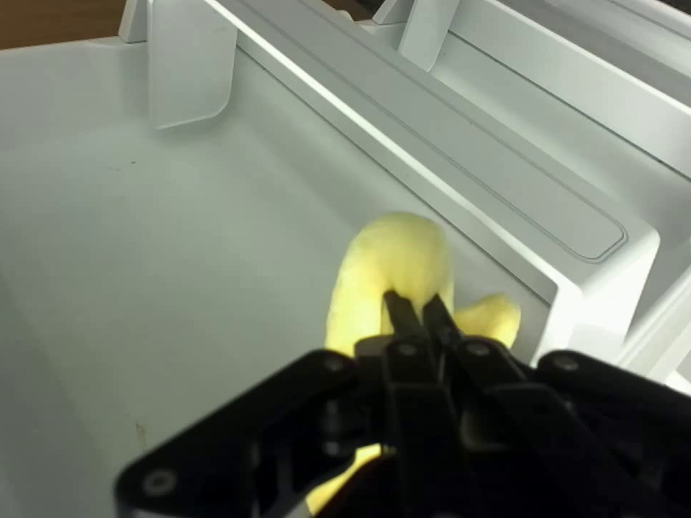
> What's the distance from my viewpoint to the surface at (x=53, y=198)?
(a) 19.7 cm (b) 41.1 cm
b
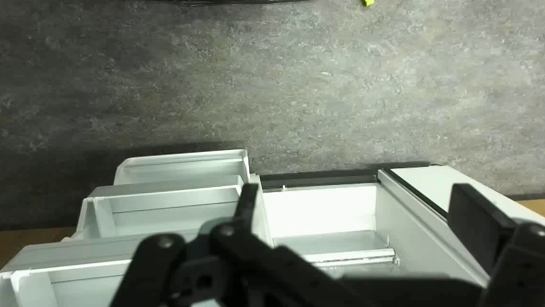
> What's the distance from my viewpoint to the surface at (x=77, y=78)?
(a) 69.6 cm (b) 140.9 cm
b
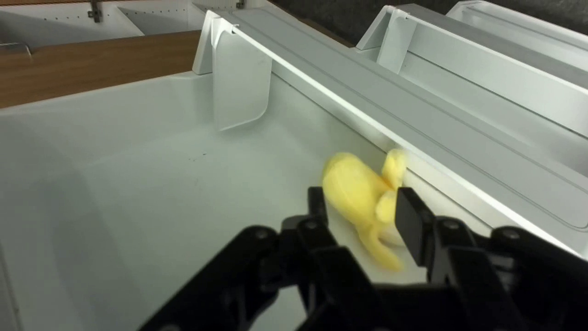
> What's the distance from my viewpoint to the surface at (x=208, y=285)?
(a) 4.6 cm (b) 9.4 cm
b
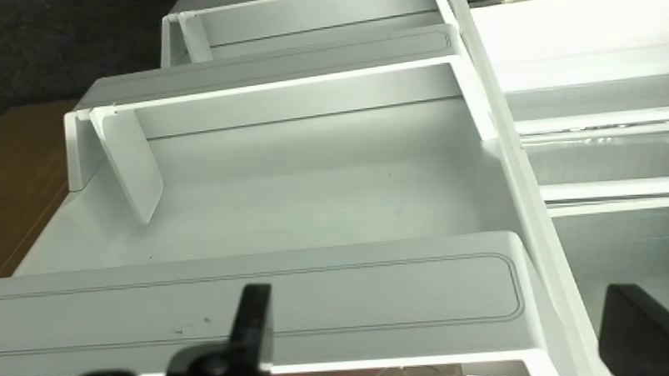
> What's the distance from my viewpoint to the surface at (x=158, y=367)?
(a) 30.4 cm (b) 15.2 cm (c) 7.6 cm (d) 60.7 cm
a
